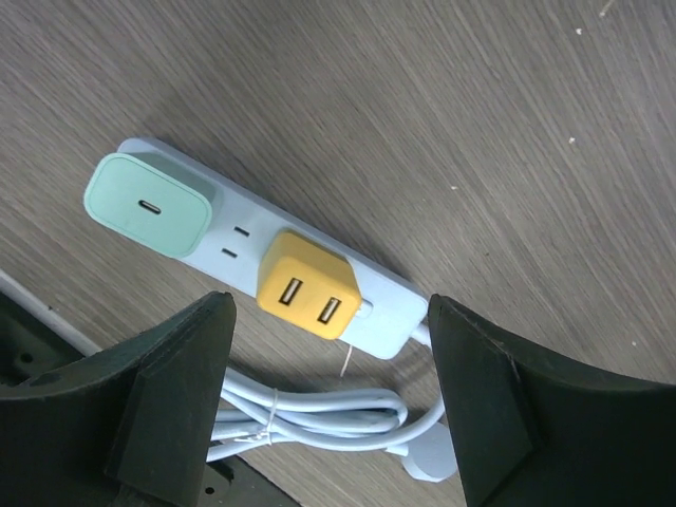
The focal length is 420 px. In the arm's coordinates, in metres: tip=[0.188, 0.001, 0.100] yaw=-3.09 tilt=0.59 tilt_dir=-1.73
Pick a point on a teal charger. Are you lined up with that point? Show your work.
Teal charger: at (158, 205)
Going straight down, the gripper lands at: (324, 289)
Error right in the image ≈ -0.059 m
Error up in the image ≈ 0.034 m
Image right, in the arm's axes = (cos(yaw), sin(yaw)) = (cos(-3.09), sin(-3.09)) = (-0.999, -0.052)
Image up, in the arm's axes = (-sin(yaw), cos(yaw)) = (0.052, -0.999)
Move = error right × image right + error up × image up = -0.059 × (-0.999, -0.052) + 0.034 × (0.052, -0.999) = (0.061, -0.031) m
New position = tip + move = (0.188, 0.001) + (0.061, -0.031) = (0.249, -0.030) m
Distance to move = √(0.061² + (-0.031)²) = 0.068 m
Lined up (within 0.02 m)? 0.068 ≥ 0.02, so no
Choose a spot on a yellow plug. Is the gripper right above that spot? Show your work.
Yellow plug: at (308, 287)
Going straight down, the gripper lands at: (324, 289)
Error right in the image ≈ -0.006 m
Error up in the image ≈ 0.001 m
Image right, in the arm's axes = (cos(yaw), sin(yaw)) = (cos(-3.09), sin(-3.09)) = (-0.999, -0.052)
Image up, in the arm's axes = (-sin(yaw), cos(yaw)) = (0.052, -0.999)
Move = error right × image right + error up × image up = -0.006 × (-0.999, -0.052) + 0.001 × (0.052, -0.999) = (0.006, -0.001) m
New position = tip + move = (0.188, 0.001) + (0.006, -0.001) = (0.194, 0.000) m
Distance to move = √(0.006² + (-0.001)²) = 0.006 m
Lined up (within 0.02 m)? 0.006 < 0.02, so yes
